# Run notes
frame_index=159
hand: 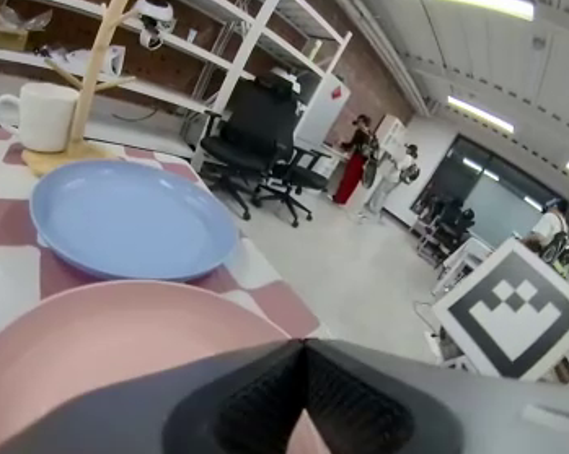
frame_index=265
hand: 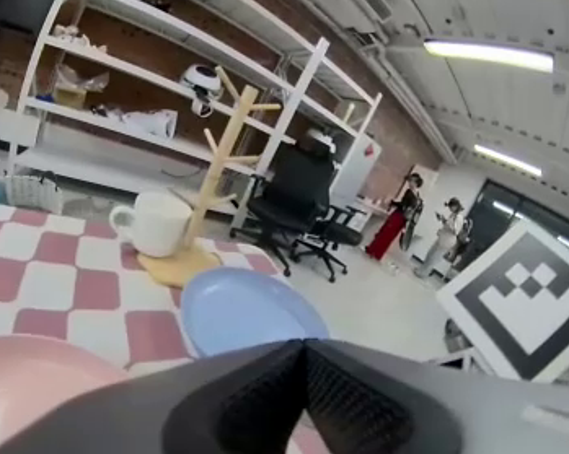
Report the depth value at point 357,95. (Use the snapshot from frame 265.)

Along the camera's viewing axis, point 357,95 is 2.53 metres out.

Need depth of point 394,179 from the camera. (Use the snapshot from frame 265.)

From the look of it, point 394,179 is 4.51 metres from the camera.

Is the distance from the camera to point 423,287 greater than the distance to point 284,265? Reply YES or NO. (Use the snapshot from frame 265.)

YES.

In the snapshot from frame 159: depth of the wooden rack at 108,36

From the lens, the wooden rack at 108,36 is about 0.24 metres away.

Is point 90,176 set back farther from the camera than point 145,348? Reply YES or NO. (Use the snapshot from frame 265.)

YES.

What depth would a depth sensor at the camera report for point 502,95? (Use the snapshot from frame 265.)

From where the picture was taken, point 502,95 is about 2.23 metres away.

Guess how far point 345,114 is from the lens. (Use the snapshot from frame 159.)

The camera sees point 345,114 at a depth of 3.83 metres.

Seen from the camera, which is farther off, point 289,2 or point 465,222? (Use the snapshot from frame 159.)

Out of point 289,2 and point 465,222, the one further from the camera is point 465,222.

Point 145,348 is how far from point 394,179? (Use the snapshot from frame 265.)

distance from point 394,179 to point 145,348 is roughly 4.96 metres

